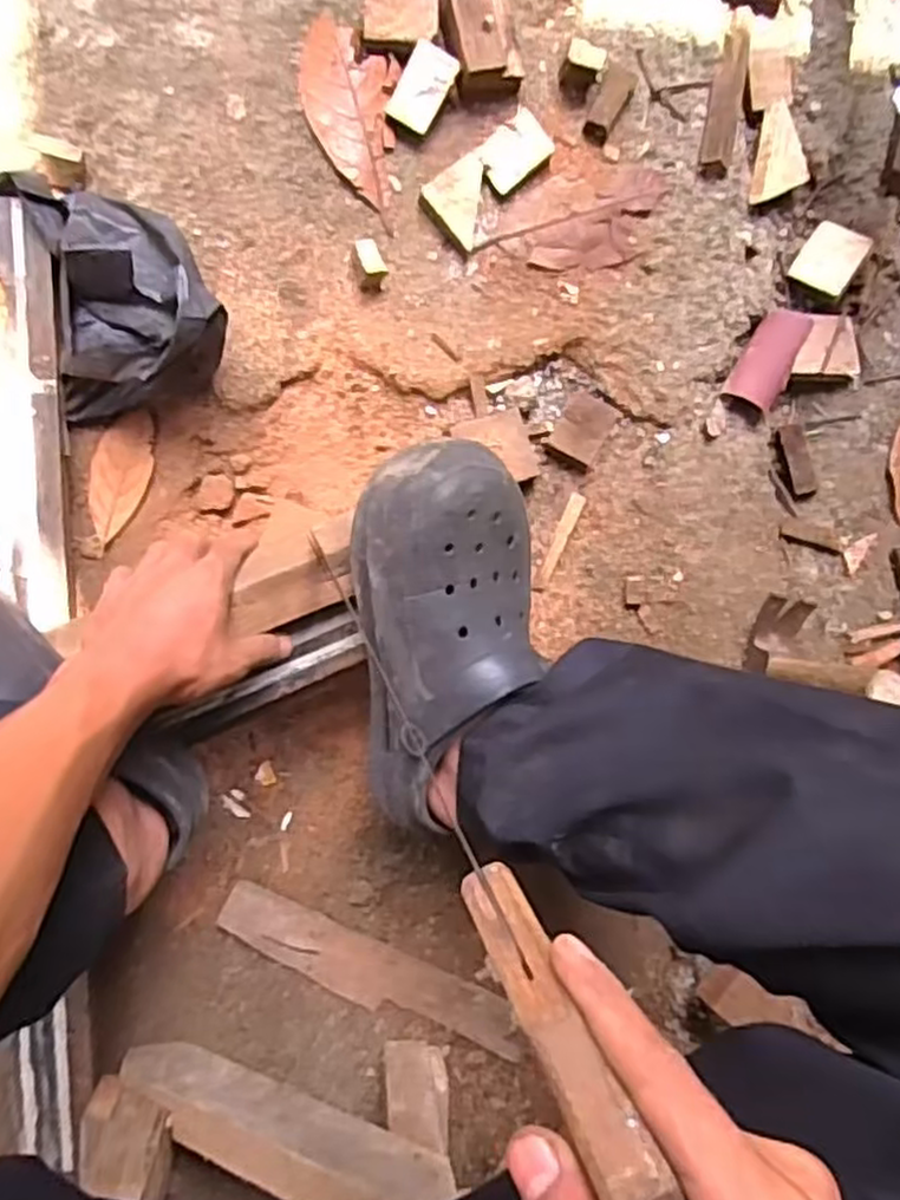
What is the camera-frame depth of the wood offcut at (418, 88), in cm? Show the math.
Opposite edges: (442, 48), (403, 128)
Actual size parallel to the image plane ~ 7.0 cm
Size in the image = sqrt((442 - 403)**2 + (128 - 48)**2) = 89 px
Focal length ~ 840 px
Depth = focal length * actual size / size in the image = 840 * 7.0 / 89 = 66.1 cm
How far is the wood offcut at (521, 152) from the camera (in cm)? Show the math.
Opposite edges: (484, 176), (543, 128)
Actual size parallel to the image plane ~ 6.2 cm
Size in the image = sqrt((543 - 484)**2 + (176 - 128)**2) = 76 px
Depth = focal length * actual size / size in the image = 840 * 6.2 / 76 = 68.5 cm
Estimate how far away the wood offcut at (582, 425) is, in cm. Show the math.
Opposite edges: (600, 398), (566, 460)
Actual size parallel to the image plane ~ 5.9 cm
Size in the image = sqrt((600 - 566)**2 + (460 - 398)**2) = 71 px
Depth = focal length * actual size / size in the image = 840 * 5.9 / 71 = 69.8 cm
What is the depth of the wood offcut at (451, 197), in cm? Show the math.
Opposite edges: (469, 152), (469, 255)
Actual size parallel to the image plane ~ 8.4 cm
Size in the image = 255 - 152 = 103 px
Depth = focal length * actual size / size in the image = 840 * 8.4 / 103 = 68.5 cm
